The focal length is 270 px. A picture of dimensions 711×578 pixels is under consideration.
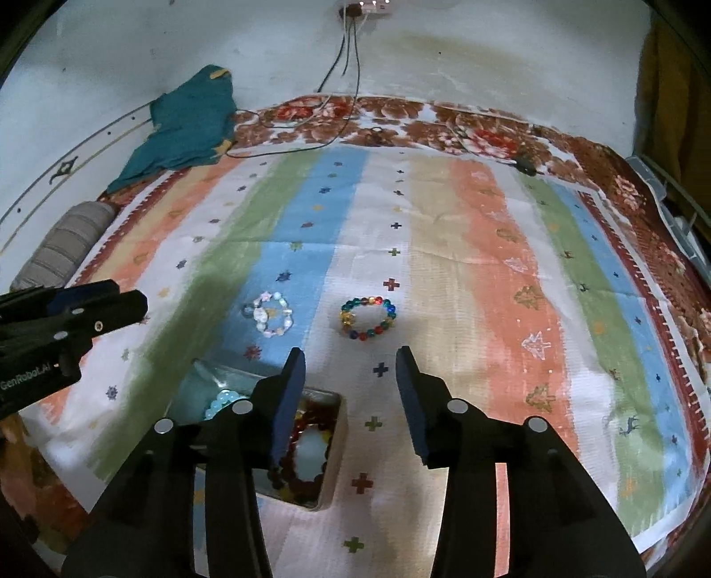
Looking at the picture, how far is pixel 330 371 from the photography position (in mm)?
267

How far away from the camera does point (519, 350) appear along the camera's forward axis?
0.27 metres

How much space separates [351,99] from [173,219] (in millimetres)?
717

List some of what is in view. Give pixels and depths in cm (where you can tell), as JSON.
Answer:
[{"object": "multicoloured bead bracelet", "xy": [368, 318]}, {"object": "pale blue bead bracelet", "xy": [219, 403]}, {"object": "metal tin", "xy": [339, 427], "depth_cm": 18.1}, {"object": "white shell bracelet", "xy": [270, 315]}, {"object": "red bead bracelet", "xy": [307, 478]}]

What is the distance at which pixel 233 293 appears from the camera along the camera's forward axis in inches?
13.33

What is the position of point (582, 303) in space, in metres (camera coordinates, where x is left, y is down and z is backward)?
(-0.349, 0.019, -0.311)

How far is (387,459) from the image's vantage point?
20.3cm

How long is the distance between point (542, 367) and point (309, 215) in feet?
1.35

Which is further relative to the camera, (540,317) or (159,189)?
(159,189)

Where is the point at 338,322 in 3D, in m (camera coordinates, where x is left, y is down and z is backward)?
(0.019, 0.036, -0.306)

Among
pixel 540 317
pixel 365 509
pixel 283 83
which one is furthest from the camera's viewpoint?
pixel 283 83

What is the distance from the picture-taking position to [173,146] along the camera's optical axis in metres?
0.65

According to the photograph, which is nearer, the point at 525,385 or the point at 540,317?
the point at 525,385

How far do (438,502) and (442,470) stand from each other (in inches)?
1.21

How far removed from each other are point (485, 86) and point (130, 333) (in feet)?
3.74

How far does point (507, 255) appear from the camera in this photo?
0.37 m

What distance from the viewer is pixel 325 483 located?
149 millimetres

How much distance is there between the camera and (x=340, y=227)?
1.366 ft
